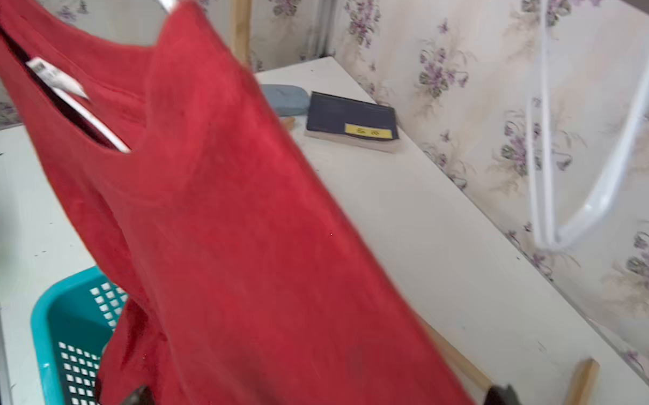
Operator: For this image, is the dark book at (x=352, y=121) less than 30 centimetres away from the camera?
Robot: No
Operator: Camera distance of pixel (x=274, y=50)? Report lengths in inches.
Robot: 34.2 inches or so.
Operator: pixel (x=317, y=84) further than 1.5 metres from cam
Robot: No
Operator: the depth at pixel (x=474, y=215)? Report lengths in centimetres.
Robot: Maybe 65.7 centimetres.
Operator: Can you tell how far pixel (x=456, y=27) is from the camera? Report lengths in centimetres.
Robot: 63.4 centimetres or so.
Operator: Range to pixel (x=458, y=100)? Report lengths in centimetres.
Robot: Somewhere near 67.3 centimetres.
